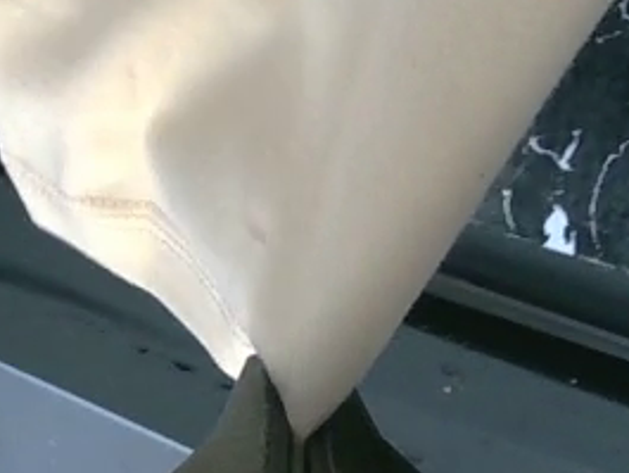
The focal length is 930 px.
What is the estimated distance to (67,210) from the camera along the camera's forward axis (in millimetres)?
205

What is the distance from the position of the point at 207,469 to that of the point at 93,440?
333 mm

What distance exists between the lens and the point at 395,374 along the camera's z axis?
268 mm

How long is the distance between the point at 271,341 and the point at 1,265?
9.41 inches

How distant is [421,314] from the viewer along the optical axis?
0.819 ft

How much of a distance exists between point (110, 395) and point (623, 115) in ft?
0.816

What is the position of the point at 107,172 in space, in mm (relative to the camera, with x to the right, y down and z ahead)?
(-44, -14, 199)

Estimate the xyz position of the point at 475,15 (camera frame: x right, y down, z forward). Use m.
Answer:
(0.020, -0.027, 0.116)

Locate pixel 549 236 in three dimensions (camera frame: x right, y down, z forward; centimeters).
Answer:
(5.3, 0.0, 20.9)

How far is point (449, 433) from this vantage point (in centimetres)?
27.3

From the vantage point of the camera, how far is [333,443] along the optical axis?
0.343ft

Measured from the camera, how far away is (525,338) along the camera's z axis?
0.237 m

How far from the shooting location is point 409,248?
0.121 metres

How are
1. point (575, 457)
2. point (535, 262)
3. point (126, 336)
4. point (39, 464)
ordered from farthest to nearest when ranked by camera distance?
point (39, 464) → point (126, 336) → point (575, 457) → point (535, 262)

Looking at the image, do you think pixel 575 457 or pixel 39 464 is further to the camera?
pixel 39 464

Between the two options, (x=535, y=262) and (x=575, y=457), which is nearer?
(x=535, y=262)

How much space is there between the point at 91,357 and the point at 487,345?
0.559 ft

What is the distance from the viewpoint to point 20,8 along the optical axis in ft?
0.648

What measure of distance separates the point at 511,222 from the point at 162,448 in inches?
8.54

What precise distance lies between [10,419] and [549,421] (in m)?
0.287

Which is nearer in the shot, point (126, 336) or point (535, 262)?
point (535, 262)

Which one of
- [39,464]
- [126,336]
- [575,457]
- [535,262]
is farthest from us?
[39,464]

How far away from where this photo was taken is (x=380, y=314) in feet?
0.407
